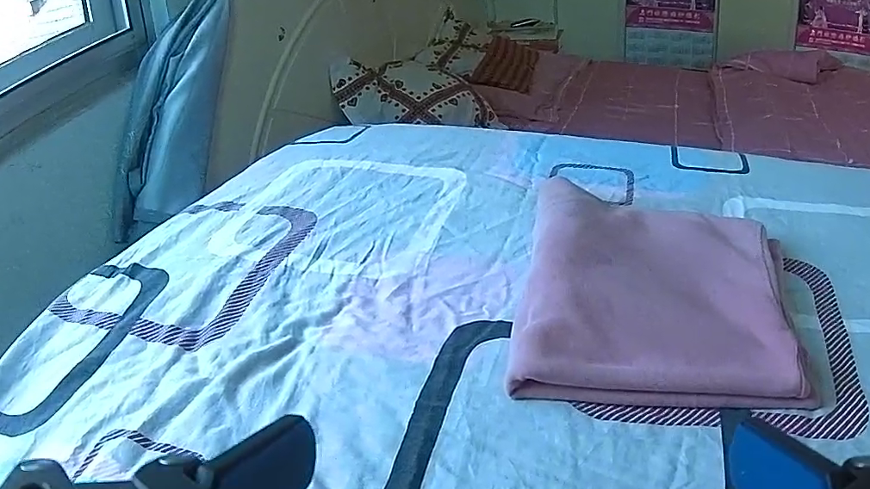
need width of the pink garment at (x=638, y=306)
~22.5 centimetres.
Estimate the camera's range to the patterned bedsheet at (x=347, y=287).
~60.4 centimetres.
What's the distance from my viewpoint to the pink cover at (x=849, y=120)?
~163.4 centimetres.
